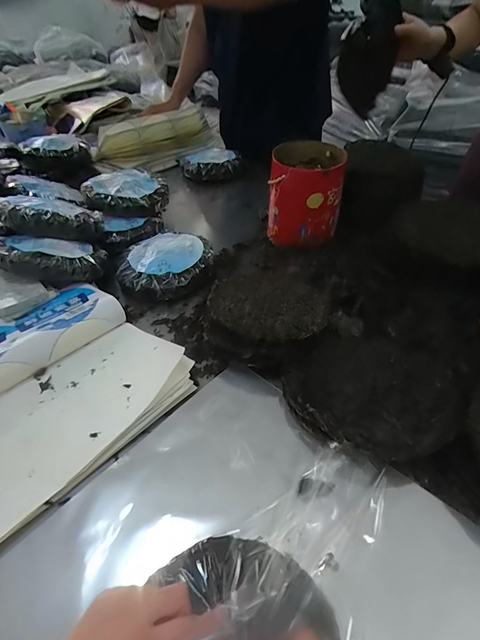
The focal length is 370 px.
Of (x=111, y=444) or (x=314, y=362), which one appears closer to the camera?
(x=111, y=444)

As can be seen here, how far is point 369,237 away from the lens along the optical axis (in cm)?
77.5

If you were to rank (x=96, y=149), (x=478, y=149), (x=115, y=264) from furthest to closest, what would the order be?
(x=96, y=149) > (x=478, y=149) > (x=115, y=264)

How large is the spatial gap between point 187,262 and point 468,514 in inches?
22.78

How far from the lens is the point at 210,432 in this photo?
0.521m

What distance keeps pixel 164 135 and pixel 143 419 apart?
3.453ft

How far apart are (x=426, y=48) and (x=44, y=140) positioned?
3.256ft

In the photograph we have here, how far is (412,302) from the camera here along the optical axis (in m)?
0.649

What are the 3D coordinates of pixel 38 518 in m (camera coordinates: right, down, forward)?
(-0.233, 0.229, 0.427)

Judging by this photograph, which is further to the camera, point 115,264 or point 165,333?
point 115,264

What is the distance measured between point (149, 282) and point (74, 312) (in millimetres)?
144

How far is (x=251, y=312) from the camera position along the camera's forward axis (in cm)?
58.2

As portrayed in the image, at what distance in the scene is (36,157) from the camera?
1040mm

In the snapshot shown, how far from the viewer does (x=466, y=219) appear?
0.645m

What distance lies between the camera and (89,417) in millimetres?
505

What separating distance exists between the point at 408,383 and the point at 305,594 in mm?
288

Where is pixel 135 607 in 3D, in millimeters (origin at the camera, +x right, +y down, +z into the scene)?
(-86, 237, 303)

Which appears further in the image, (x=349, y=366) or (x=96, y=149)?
(x=96, y=149)

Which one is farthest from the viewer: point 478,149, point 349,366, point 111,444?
point 478,149

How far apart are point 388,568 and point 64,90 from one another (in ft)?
5.868

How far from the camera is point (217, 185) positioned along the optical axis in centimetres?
110.5

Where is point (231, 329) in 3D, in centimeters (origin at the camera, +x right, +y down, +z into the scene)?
(-1.2, 1.4, 54.4)

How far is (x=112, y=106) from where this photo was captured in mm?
1312
